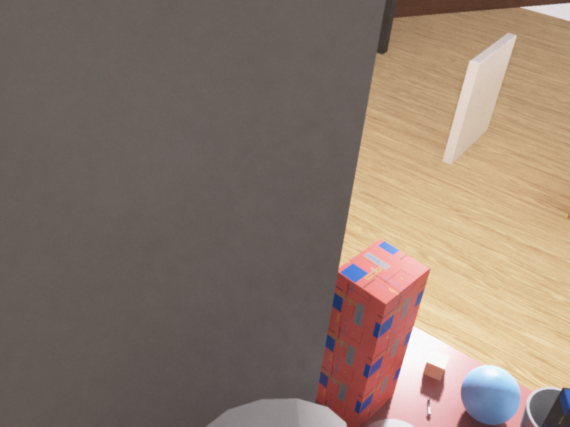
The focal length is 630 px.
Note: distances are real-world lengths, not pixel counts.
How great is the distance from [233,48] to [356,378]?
1.389 feet

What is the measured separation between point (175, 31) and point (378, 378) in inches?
18.55

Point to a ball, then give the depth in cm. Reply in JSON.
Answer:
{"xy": [490, 395], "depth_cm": 70.3}

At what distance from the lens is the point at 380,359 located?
0.660 m

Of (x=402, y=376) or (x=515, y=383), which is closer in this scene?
(x=515, y=383)

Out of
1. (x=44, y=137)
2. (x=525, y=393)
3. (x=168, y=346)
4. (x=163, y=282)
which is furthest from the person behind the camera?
(x=525, y=393)

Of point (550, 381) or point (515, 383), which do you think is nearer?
point (515, 383)

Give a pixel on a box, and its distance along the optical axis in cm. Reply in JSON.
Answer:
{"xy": [369, 331], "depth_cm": 62.5}

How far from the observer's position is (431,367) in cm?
78.1

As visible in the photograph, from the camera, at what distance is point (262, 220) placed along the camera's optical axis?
0.456m

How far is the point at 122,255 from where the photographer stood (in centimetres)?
42.2

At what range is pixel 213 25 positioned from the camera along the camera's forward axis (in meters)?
0.352

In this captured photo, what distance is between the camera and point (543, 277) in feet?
7.506

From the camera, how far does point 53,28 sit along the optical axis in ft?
1.044

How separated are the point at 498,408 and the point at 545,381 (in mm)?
1357

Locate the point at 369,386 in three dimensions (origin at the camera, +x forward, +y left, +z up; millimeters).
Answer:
(676, -91, -186)

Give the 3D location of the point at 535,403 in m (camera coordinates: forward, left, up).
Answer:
(0.680, -0.271, -0.206)

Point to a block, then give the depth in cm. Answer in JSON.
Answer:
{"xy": [435, 364], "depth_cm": 77.7}

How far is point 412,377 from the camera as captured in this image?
2.584 feet

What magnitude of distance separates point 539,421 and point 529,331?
1473 mm
